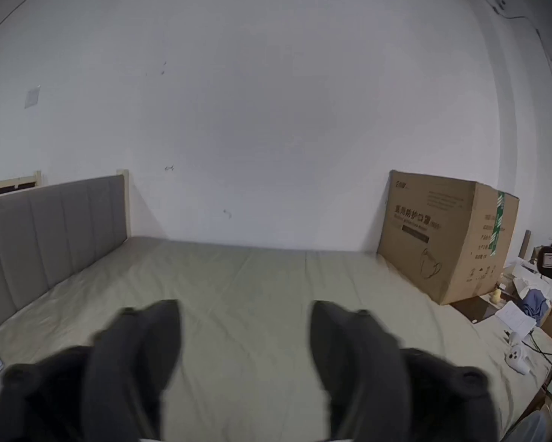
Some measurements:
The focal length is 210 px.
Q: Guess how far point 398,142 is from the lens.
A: It's 112.2cm away.
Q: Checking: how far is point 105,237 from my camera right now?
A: Depth: 80.0cm.
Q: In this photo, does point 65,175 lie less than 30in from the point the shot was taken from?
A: no
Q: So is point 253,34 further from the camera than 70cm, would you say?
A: yes
